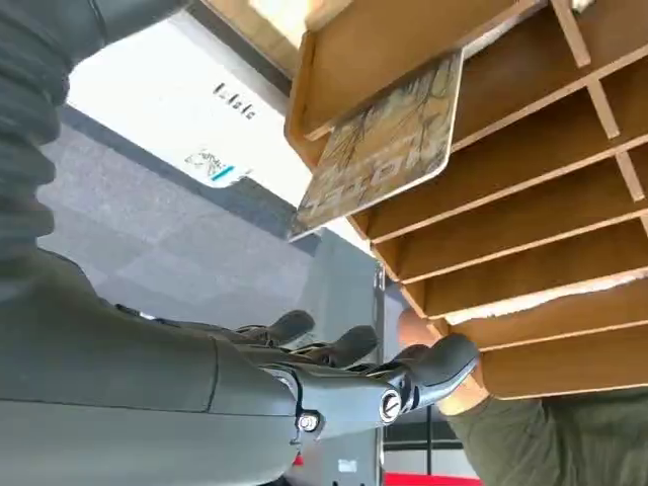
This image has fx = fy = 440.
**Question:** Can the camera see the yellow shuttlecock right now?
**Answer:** No

**Question:** Is the point at [125, 112] farther from the camera than the point at [363, 312]?
**Answer:** No

**Question:** What's the straight distance from the point at [564, 201] over to the point at [372, 230]? Tell me briefly.
**Answer:** Looks like 79 mm.

**Question:** Depth-wise, which is further back, the card or the point at [501, 218]? Tell me briefly. Don't guess: give skip if it isn't shown.
**Answer:** the point at [501, 218]

